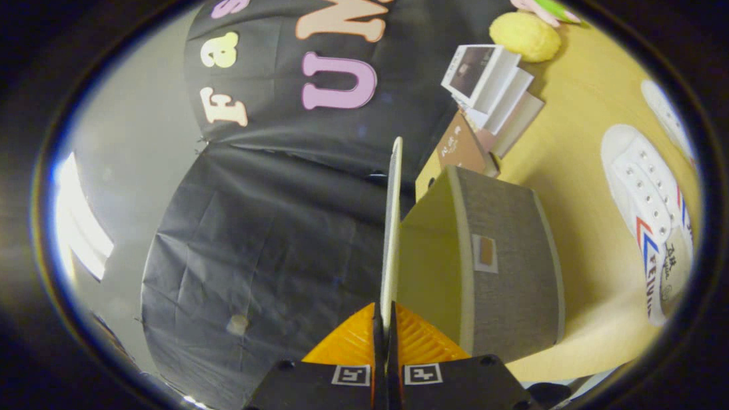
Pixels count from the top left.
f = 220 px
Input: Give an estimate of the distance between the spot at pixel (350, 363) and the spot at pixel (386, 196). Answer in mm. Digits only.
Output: 991
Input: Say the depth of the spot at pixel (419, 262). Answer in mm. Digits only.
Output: 360
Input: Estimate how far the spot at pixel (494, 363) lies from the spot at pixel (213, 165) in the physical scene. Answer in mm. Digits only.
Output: 1471
